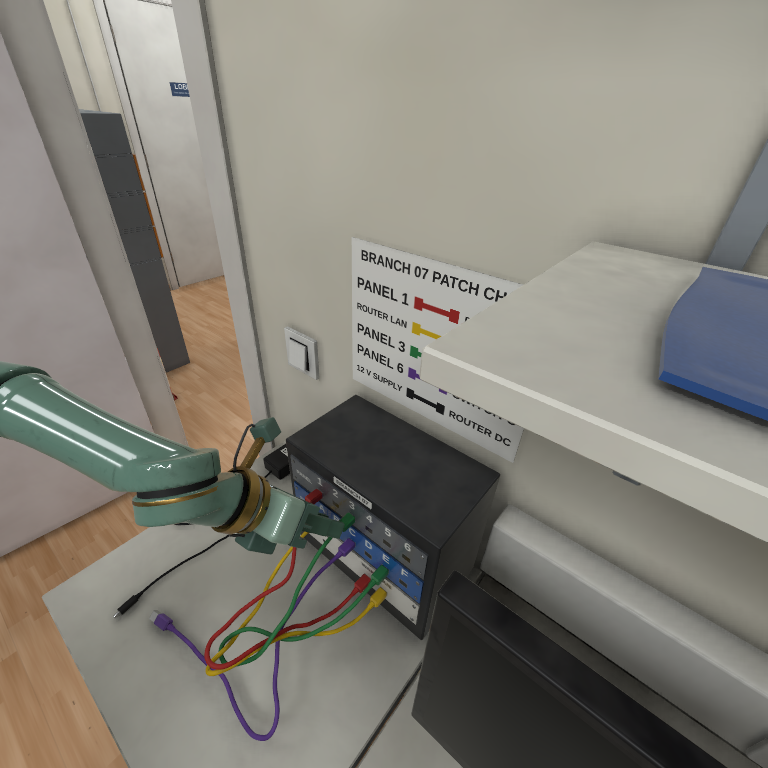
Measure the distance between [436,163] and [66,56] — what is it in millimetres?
3647

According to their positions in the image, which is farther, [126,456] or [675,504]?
[675,504]

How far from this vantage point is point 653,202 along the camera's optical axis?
33.5 cm

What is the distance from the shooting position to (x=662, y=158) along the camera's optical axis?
0.319 meters

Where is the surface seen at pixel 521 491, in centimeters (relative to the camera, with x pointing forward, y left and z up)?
(56.2, -19.2, -15.0)

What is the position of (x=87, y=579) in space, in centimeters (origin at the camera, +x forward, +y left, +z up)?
(65.6, 48.4, -31.9)

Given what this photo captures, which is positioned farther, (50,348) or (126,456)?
(50,348)

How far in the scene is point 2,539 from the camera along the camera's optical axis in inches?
60.86

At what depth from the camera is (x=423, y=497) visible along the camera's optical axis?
52.5cm

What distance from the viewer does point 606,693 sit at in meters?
0.249

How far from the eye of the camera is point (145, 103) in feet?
10.115

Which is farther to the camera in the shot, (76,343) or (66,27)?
(66,27)

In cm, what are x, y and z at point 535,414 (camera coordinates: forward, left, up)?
(16.7, -6.3, -1.3)

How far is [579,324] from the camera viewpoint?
0.717 ft

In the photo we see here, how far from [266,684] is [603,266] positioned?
64.3 centimetres

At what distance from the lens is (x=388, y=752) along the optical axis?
495 millimetres

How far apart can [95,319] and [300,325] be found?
1154 millimetres

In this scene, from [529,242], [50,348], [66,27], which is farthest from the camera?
[66,27]

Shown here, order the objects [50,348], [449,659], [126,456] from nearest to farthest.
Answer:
[449,659] < [126,456] < [50,348]

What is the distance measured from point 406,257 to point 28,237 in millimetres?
1362

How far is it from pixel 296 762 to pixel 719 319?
62.7 centimetres

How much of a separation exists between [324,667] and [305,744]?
0.084m

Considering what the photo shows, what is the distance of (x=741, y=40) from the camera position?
0.882ft
